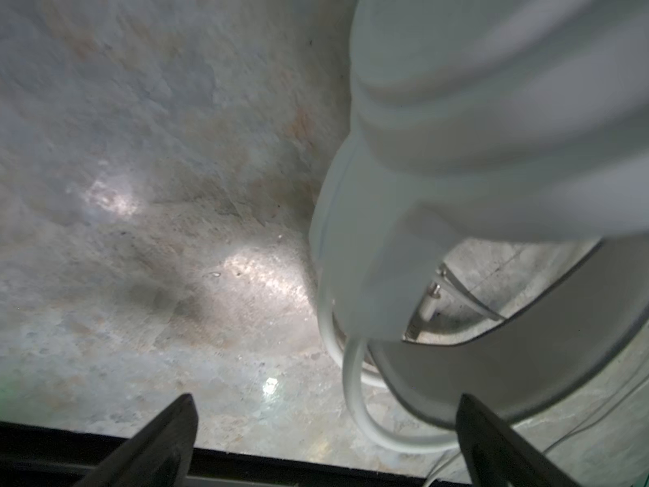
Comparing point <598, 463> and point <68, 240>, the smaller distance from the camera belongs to point <68, 240>.
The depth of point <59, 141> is 8.3 centimeters.
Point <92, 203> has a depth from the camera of 9.2 centimeters.
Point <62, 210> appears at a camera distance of 9.0 centimeters.
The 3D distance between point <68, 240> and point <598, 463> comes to 60.7 centimeters.
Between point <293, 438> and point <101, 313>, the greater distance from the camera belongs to point <293, 438>.
